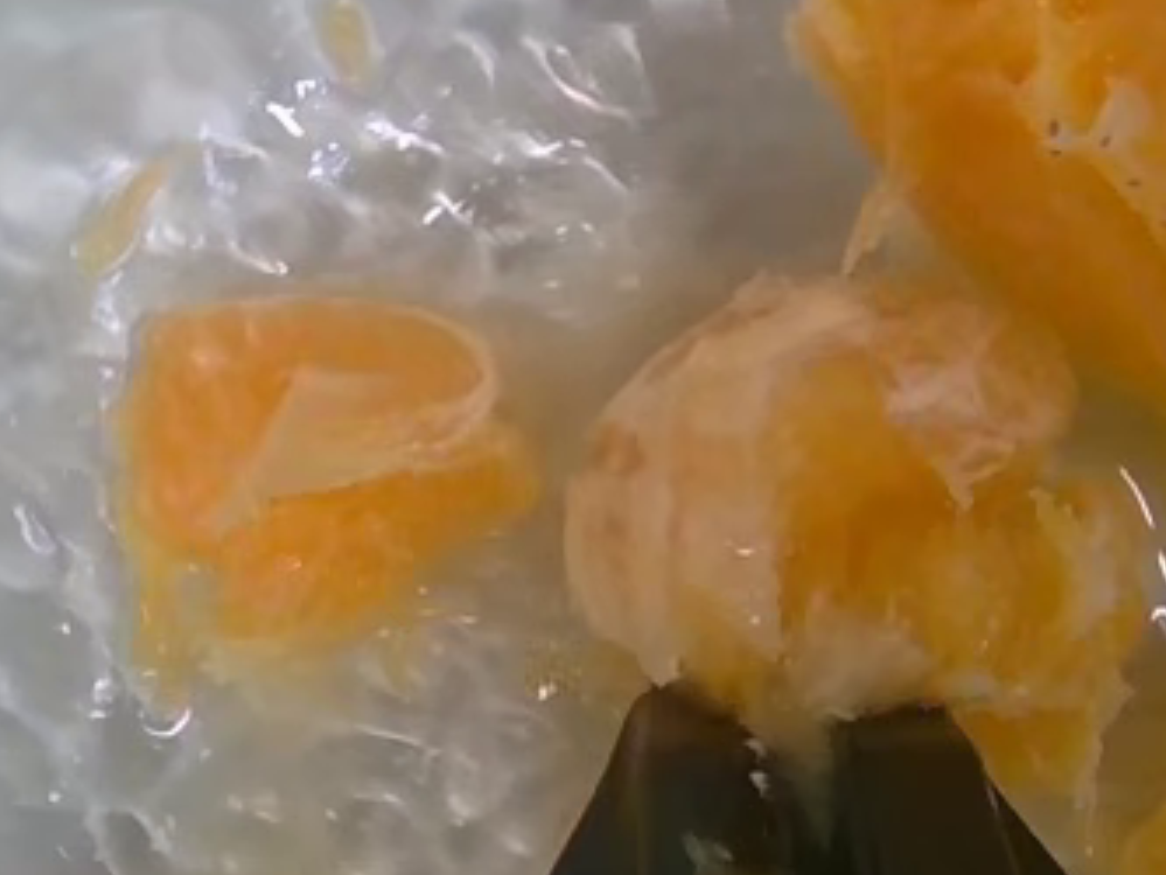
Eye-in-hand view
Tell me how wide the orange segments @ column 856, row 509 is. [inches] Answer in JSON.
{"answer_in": 1.5}
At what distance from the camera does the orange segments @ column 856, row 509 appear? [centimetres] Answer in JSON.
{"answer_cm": 8.2}
